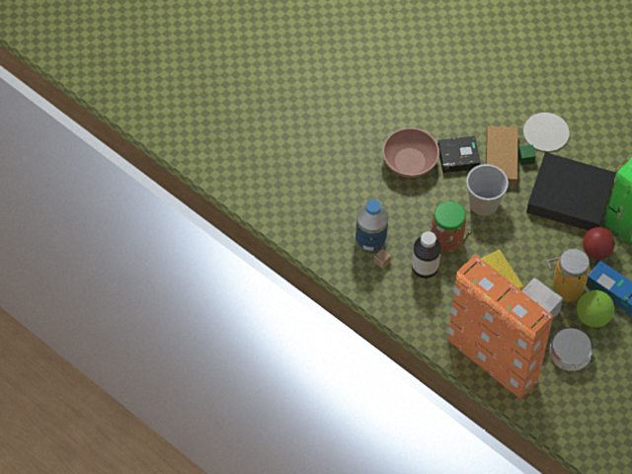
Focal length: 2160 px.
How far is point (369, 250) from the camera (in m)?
4.474
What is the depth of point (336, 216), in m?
4.530
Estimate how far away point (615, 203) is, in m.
4.441
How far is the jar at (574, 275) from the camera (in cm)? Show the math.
True span ≈ 6.1 cm
Opposite edges: (556, 271), (586, 278)
Span in the image = √((586 - 556)² + (278 - 271)²) = 31 px
Distance = focal length · true span / span in the image = 2160 · 6.1 / 31 = 425.0 cm
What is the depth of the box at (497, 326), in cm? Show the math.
True span ≈ 22.0 cm
Opposite edges: (454, 291), (541, 361)
Span in the image = √((541 - 454)² + (361 - 291)²) = 112 px
Distance = focal length · true span / span in the image = 2160 · 22.0 / 112 = 424.3 cm
